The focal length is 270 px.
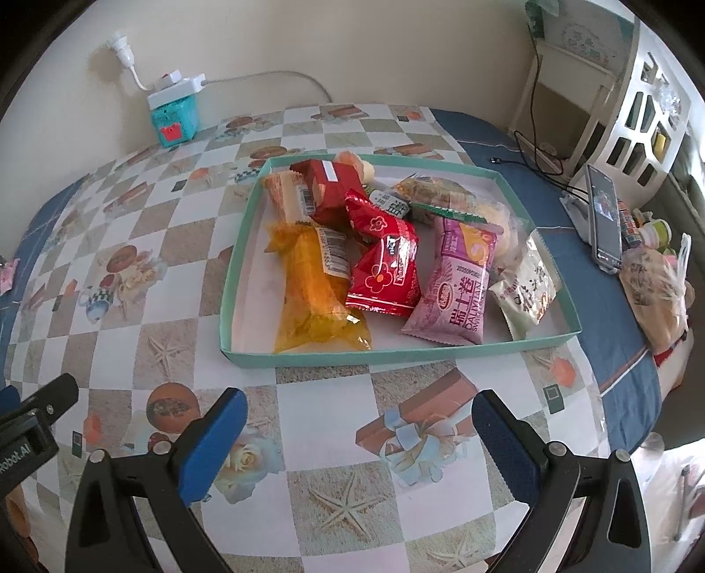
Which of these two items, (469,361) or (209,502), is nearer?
(209,502)

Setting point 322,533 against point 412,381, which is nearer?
point 322,533

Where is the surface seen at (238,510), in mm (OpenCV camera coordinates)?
(-79, 132, 131)

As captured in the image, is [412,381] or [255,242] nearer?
[412,381]

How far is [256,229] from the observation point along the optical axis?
9.40 inches

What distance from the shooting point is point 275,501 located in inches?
5.40

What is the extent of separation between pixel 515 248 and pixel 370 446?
19.7 cm

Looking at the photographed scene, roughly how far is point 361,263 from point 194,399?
15.6 cm

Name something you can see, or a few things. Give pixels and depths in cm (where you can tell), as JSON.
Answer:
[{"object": "white shelf", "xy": [648, 115]}, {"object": "bag", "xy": [656, 290]}, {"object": "stand", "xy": [578, 217], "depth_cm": 31.1}, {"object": "teal tray", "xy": [247, 220], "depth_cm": 22.3}]

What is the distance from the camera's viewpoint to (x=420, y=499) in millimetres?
142

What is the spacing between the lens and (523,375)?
0.191 metres

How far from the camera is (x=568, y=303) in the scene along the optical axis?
20.0cm

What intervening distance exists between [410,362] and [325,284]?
3.29 inches

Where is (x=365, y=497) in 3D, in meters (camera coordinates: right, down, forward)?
(0.006, 0.118, 0.142)

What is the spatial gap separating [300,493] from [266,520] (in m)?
0.033

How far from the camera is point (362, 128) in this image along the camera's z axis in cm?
37.5

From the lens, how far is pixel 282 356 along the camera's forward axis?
0.524 feet

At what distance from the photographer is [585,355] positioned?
0.660 ft
